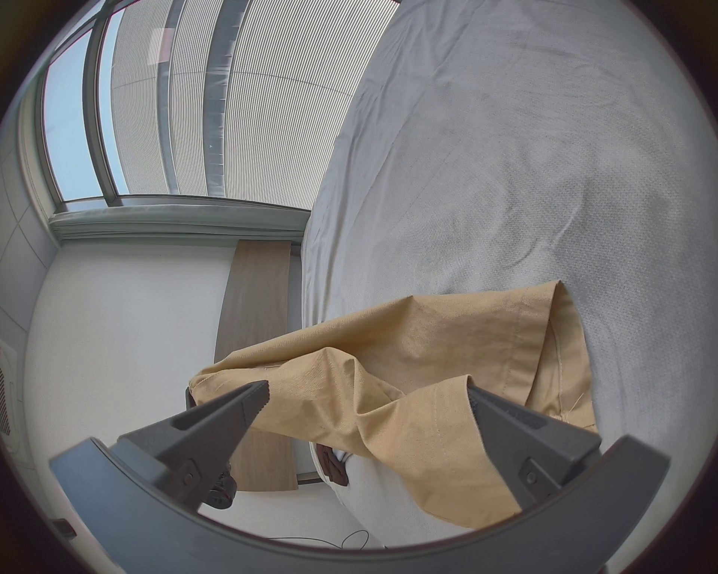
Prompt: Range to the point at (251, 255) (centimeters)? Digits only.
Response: 122.7

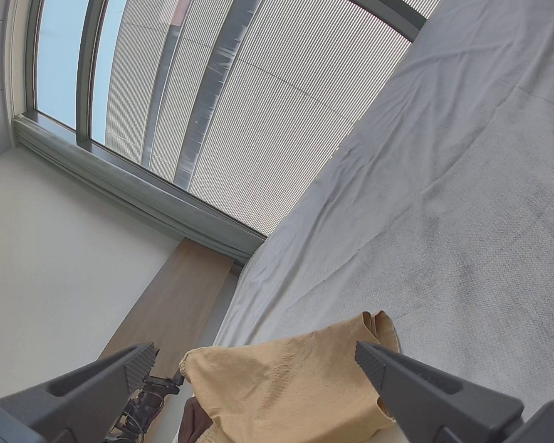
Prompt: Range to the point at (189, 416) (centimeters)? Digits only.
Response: 44.8

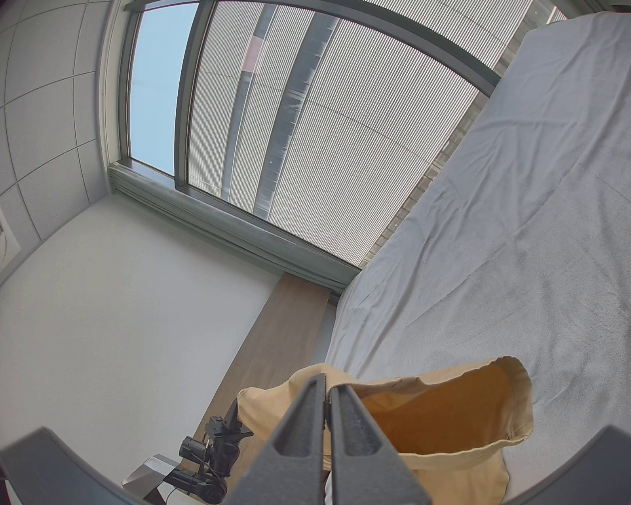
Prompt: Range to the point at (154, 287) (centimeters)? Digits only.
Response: 118.7

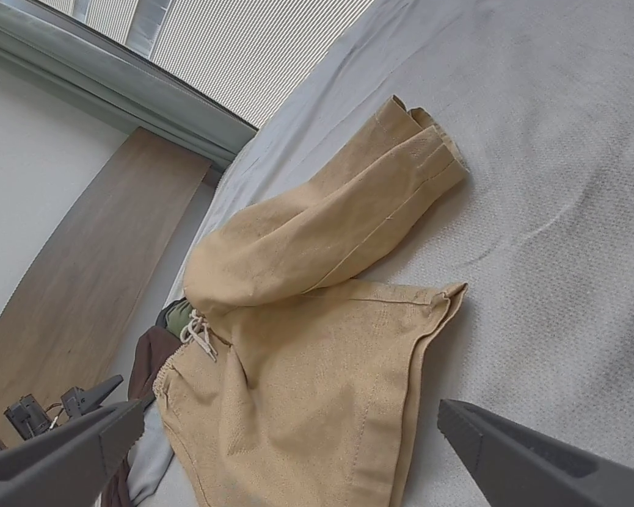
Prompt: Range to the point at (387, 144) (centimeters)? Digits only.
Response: 24.9

